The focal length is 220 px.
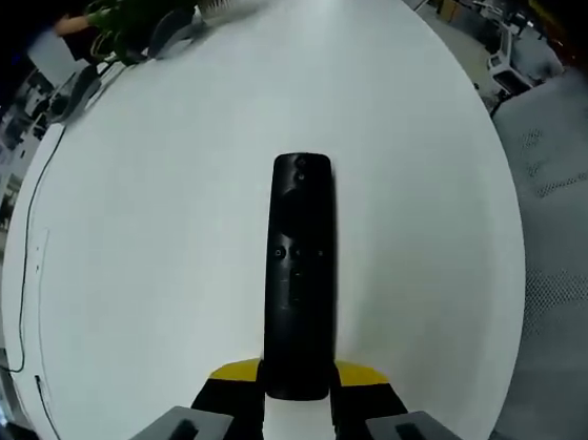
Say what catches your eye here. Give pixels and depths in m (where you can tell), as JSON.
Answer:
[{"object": "thin dark cable", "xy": [25, 254]}, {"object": "broad white worktop", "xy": [163, 254], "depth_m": 0.143}, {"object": "long black plastic remote control", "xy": [301, 275], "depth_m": 0.110}]

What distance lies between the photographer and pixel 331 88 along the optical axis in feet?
0.607

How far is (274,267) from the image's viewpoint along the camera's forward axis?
4.49 inches

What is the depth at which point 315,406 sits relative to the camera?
10.1cm

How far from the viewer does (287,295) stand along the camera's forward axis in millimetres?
107

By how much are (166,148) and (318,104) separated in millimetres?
142

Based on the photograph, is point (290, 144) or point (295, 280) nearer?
point (295, 280)

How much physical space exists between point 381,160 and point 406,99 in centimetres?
9.3

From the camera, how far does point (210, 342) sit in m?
0.120

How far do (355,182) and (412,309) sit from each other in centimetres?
9.3

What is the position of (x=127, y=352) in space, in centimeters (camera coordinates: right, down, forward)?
(-13.8, 10.1, 11.9)

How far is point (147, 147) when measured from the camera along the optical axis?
0.599 feet

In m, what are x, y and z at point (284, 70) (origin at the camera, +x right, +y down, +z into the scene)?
(-0.011, -0.163, 0.201)

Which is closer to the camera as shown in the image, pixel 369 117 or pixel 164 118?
pixel 369 117

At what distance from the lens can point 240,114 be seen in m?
0.181

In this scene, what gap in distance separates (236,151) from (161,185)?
0.229ft

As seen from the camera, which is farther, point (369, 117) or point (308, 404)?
point (369, 117)

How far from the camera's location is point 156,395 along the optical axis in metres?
0.106
